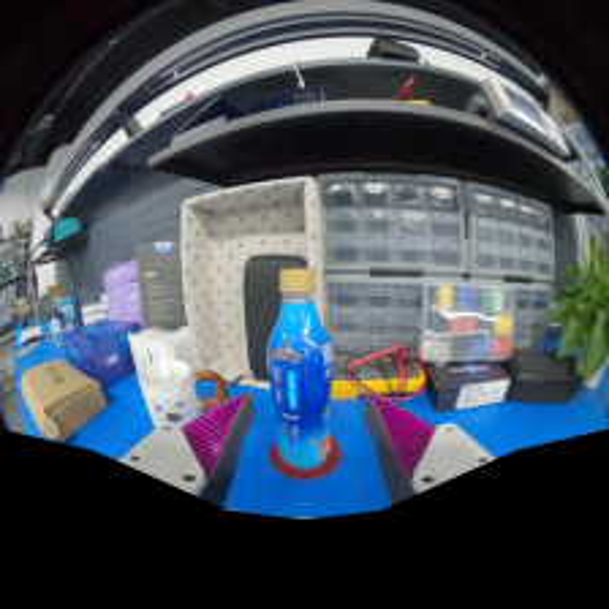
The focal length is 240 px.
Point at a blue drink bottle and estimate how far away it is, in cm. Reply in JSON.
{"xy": [300, 365], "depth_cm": 19.0}
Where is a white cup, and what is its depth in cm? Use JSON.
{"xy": [169, 390], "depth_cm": 23.8}
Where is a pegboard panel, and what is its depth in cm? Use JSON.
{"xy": [156, 221], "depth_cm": 73.4}
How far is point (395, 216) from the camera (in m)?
0.38
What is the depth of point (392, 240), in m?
0.39
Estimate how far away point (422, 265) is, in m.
0.39
